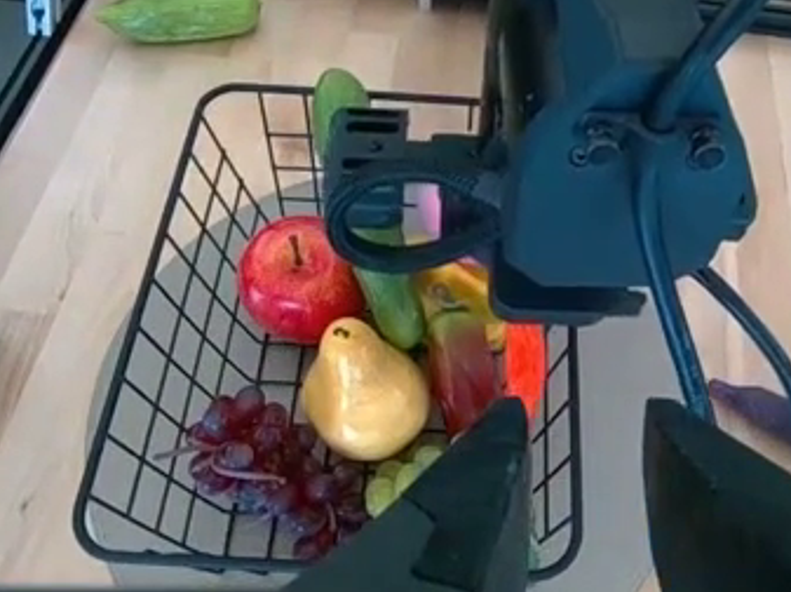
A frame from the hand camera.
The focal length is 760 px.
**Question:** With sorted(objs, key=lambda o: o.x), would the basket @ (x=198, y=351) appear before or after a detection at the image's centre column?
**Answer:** before

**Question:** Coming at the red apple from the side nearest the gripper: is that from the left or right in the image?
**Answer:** right

